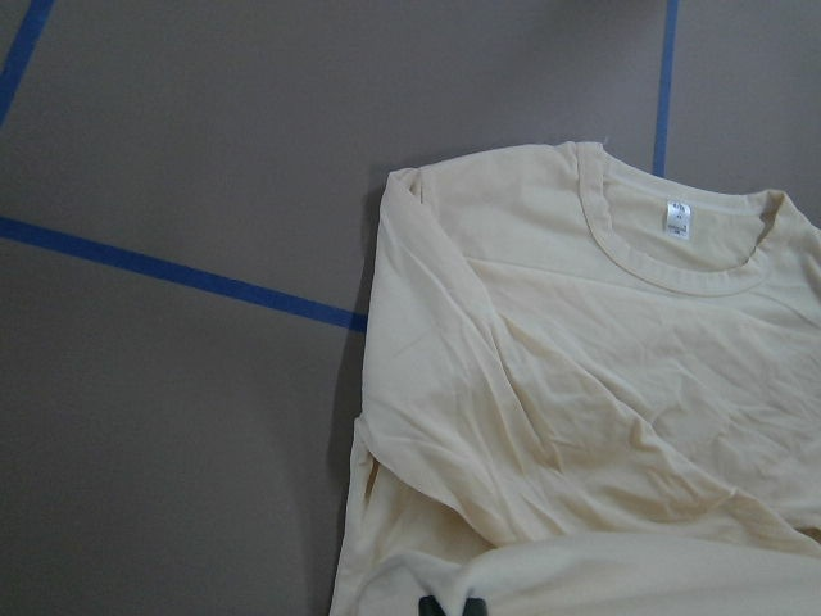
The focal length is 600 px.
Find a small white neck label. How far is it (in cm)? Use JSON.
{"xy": [676, 211], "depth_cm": 42.5}
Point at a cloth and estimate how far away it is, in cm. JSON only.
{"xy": [585, 368], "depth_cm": 37.8}
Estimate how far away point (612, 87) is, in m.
0.433
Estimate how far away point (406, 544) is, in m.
0.322
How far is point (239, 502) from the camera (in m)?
0.302
